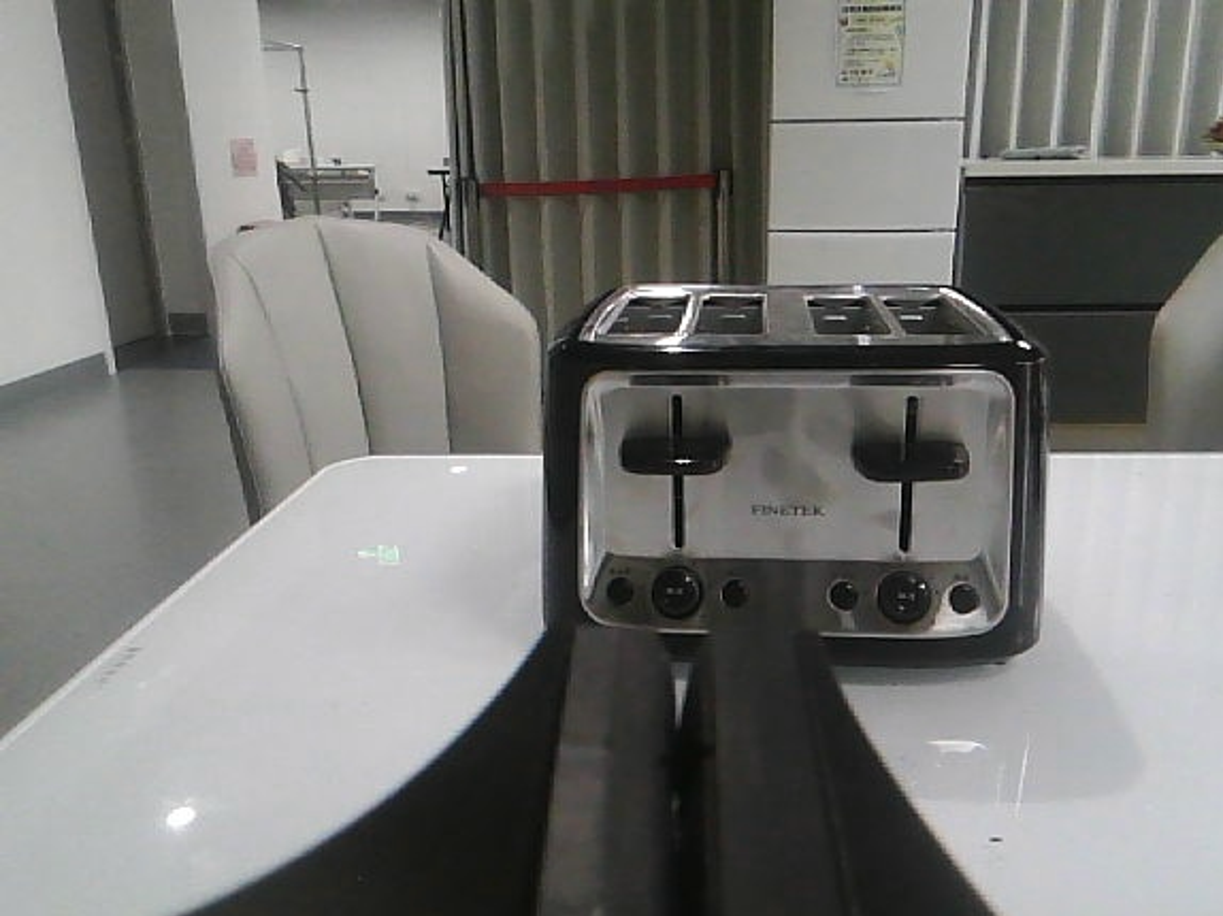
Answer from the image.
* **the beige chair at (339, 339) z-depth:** 1534 millimetres.
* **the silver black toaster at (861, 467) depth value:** 506 millimetres.
